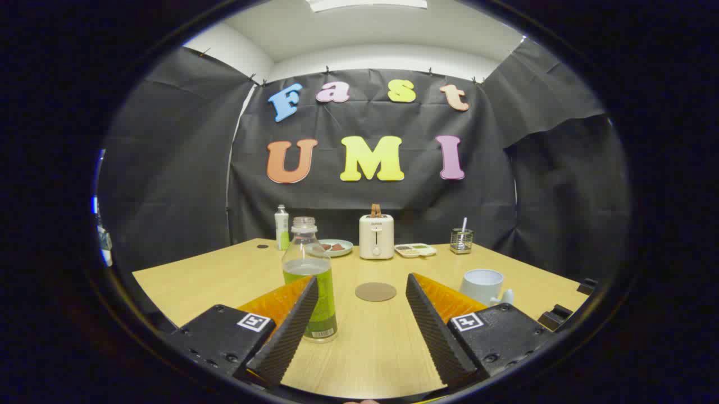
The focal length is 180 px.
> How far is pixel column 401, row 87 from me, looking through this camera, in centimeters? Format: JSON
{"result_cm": 93}
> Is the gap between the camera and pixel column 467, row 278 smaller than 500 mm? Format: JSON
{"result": true}
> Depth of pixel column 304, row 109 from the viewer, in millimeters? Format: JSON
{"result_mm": 943}
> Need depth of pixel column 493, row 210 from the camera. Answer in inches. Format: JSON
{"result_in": 34}
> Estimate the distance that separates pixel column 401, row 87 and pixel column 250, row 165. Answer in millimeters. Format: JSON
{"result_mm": 1115}
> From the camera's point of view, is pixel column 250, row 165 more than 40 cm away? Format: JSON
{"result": true}
